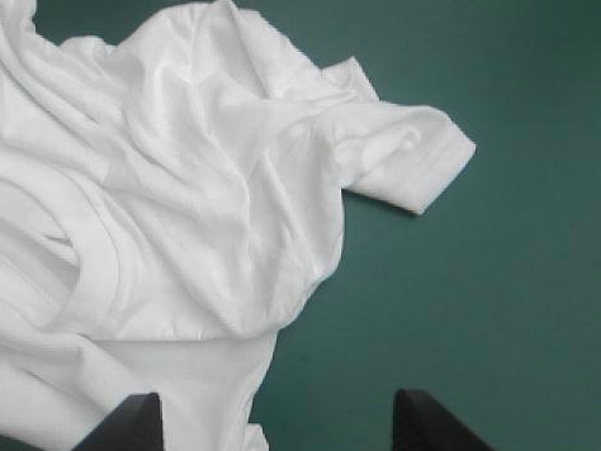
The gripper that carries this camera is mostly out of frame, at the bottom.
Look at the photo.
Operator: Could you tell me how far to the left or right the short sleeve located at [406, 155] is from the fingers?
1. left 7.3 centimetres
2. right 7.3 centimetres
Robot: 2
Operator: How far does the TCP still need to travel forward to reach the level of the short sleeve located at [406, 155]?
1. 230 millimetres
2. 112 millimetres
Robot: 1
